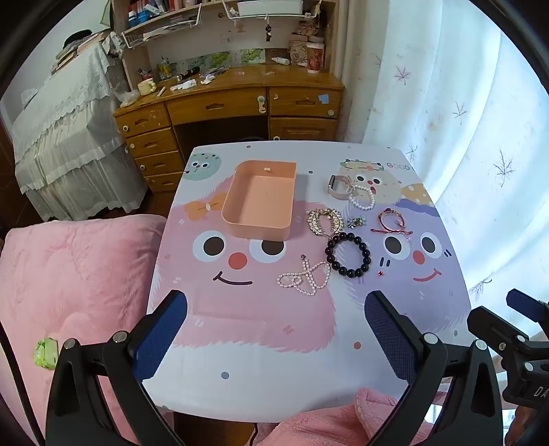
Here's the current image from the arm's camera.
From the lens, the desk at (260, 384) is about 25.7 cm away.
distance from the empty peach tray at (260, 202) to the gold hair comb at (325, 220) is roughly 13.8 cm
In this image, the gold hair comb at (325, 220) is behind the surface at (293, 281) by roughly 7.1 cm.
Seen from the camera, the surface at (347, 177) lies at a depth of 45.8 cm.
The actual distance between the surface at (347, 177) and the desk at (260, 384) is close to 45.0 cm.
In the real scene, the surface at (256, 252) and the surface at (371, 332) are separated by 24.7 cm, point to point.
